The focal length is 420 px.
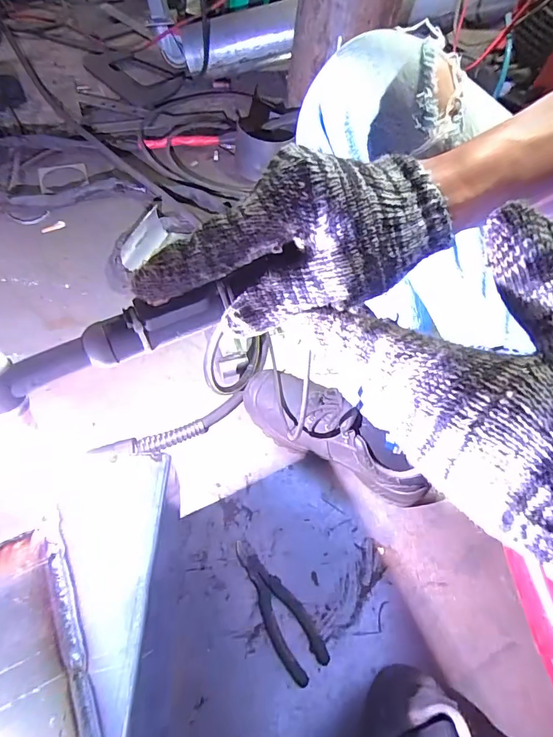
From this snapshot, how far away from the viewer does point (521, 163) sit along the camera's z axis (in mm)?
256

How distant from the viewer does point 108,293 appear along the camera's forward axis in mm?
771

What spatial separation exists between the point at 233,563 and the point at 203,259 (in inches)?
18.90

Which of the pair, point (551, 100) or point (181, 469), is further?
point (181, 469)

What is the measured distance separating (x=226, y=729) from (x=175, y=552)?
0.627ft

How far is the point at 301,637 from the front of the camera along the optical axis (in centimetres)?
55.3

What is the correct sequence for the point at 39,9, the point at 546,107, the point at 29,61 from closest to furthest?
the point at 546,107
the point at 29,61
the point at 39,9

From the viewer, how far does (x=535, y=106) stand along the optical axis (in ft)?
0.94

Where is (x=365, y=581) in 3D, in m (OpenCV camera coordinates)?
(0.117, 0.280, 0.594)

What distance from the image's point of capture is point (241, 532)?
602mm

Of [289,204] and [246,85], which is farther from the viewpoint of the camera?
[246,85]

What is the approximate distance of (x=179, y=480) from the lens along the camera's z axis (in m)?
0.62

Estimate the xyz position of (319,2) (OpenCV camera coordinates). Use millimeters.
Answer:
(85, -735, 788)

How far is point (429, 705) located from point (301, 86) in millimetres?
1079

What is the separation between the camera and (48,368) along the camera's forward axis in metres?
0.23

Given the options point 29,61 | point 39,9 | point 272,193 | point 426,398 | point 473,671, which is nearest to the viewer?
point 426,398

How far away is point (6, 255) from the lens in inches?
31.60

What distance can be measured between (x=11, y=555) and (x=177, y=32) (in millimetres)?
1417

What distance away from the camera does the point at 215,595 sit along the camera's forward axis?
1.837 ft

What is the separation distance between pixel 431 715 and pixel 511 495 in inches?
16.04

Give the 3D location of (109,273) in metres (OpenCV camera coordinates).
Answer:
(-0.315, -0.183, 0.779)

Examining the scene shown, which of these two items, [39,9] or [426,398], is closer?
[426,398]

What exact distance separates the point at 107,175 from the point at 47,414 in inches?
23.77
